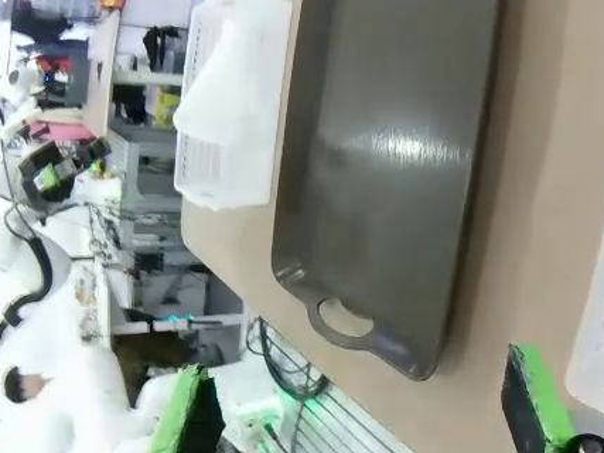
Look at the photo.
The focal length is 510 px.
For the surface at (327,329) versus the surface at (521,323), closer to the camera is the surface at (521,323).
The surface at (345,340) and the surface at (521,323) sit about 0.182 meters from each other.
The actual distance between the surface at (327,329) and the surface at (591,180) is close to 0.290 meters.
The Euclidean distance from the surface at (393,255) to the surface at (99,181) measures 2.175 meters.
